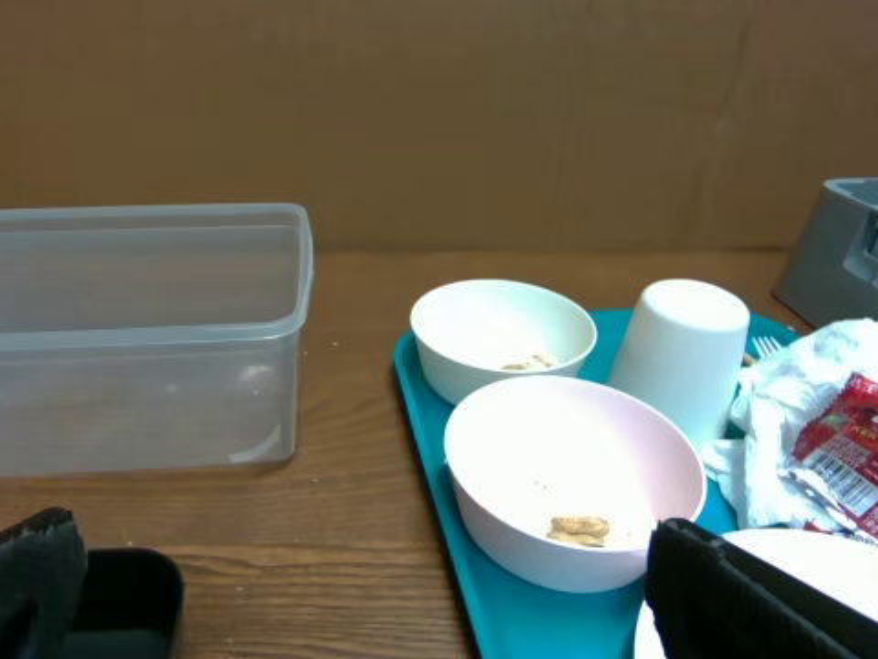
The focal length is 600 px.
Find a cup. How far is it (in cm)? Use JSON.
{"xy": [688, 357], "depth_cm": 30.8}
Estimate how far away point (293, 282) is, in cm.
45.0
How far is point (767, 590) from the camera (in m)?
0.07
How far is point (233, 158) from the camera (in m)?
0.57
